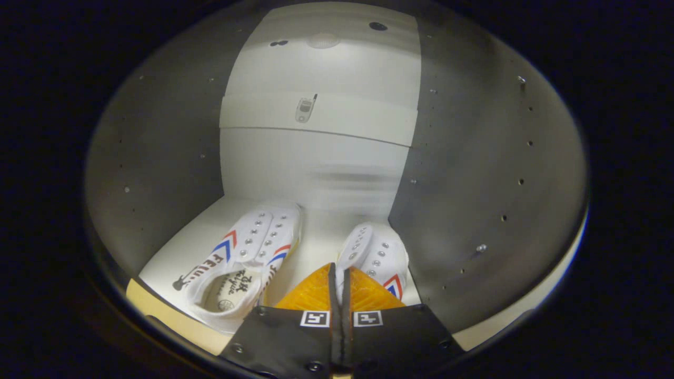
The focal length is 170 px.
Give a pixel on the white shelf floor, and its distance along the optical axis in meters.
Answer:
(316, 247), 0.227 meters

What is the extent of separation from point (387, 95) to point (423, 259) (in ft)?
0.89

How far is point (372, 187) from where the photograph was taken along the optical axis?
0.30m

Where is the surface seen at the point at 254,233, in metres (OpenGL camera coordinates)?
(-0.105, -0.051, -0.184)

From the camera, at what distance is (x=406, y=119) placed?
0.23 metres

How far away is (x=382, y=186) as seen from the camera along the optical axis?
0.968ft

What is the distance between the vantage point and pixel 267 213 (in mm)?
229

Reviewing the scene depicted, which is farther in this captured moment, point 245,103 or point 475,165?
point 245,103

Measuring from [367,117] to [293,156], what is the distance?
138 millimetres

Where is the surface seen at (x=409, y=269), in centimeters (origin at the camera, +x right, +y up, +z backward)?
(8.9, -11.0, -19.7)

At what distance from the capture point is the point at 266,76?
0.20m

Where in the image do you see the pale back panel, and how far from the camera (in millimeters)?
(316, 163), 275 millimeters

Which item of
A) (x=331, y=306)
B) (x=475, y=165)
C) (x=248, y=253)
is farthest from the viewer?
(x=248, y=253)

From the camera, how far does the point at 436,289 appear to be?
13.0 centimetres

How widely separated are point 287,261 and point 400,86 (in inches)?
13.19

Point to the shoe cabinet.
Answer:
(158, 173)

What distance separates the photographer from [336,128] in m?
0.25

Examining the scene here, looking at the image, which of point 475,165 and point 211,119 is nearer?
point 475,165

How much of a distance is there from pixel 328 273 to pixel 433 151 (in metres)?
0.19

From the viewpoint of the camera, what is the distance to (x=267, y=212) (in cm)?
23.5
